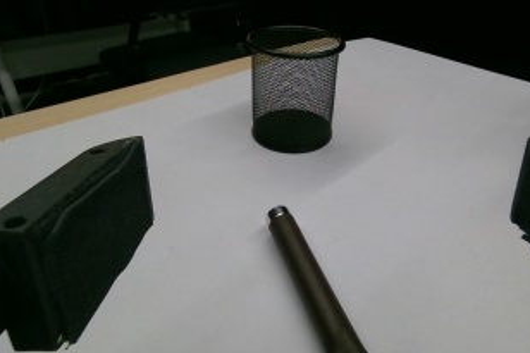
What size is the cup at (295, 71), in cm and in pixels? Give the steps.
True span ~ 12.8 cm
Opposite edges: (295, 26), (295, 152)
Span in the image = 152 - 26 = 126 px
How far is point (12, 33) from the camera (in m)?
1.624
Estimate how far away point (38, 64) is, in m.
1.434
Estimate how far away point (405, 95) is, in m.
0.494
